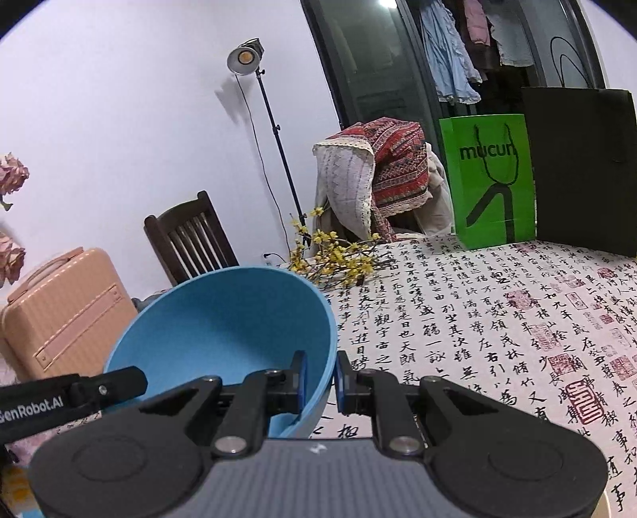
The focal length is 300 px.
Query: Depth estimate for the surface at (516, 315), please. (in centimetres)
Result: Looks like 35.9 centimetres.
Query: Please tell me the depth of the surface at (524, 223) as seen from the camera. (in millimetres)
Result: The surface at (524, 223) sits about 522 millimetres away.
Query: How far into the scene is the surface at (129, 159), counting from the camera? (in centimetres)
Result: The depth is 81.9 centimetres.
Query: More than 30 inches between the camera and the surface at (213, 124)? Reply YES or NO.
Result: YES.
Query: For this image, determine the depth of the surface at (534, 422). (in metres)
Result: Somewhere near 0.053 metres.
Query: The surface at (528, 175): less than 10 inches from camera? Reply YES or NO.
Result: NO.
